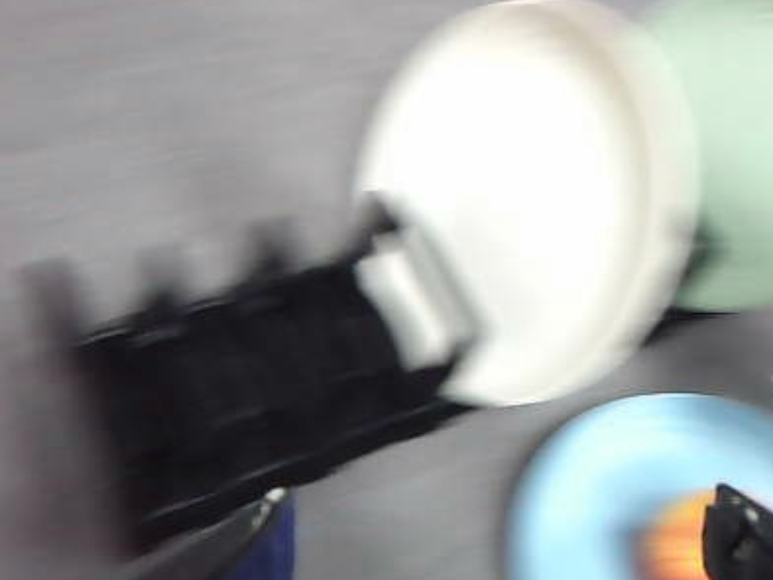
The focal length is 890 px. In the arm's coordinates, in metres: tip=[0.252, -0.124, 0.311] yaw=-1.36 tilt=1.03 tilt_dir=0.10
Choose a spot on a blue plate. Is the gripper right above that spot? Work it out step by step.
Blue plate: pixel (577, 535)
Going straight down, the gripper lands: below the picture
Error right in the picture ~ 0.096 m
Error up in the picture ~ 0.145 m
Picture right, in the arm's axes = (cos(yaw), sin(yaw)) = (cos(-1.36), sin(-1.36)) = (0.209, -0.978)
Picture up, in the arm's axes = (-sin(yaw), cos(yaw)) = (0.978, 0.209)
Move = error right * picture right + error up * picture up = 0.096 * (0.209, -0.978) + 0.145 * (0.978, 0.209) = (0.162, -0.064) m
Goal = tip + move = (0.252, -0.124) + (0.162, -0.064) = (0.414, -0.188) m
Distance to move = sqrt(0.162**2 + (-0.064)**2) = 0.174 m
Lined up (within 0.02 m)? 0.174 >= 0.02, so no
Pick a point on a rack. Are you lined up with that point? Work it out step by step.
Rack: pixel (254, 384)
Going straight down, the gripper lands: below the picture
Error right in the picture ~ -0.077 m
Error up in the picture ~ 0.203 m
Picture right, in the arm's axes = (cos(yaw), sin(yaw)) = (cos(-1.36), sin(-1.36)) = (0.209, -0.978)
Picture up, in the arm's axes = (-sin(yaw), cos(yaw)) = (0.978, 0.209)
Move = error right * picture right + error up * picture up = -0.077 * (0.209, -0.978) + 0.203 * (0.978, 0.209) = (0.182, 0.118) m
Goal = tip + move = (0.252, -0.124) + (0.182, 0.118) = (0.434, -0.006) m
Distance to move = sqrt(0.182**2 + 0.118**2) = 0.217 m
Lined up (within 0.02 m)? 0.217 >= 0.02, so no
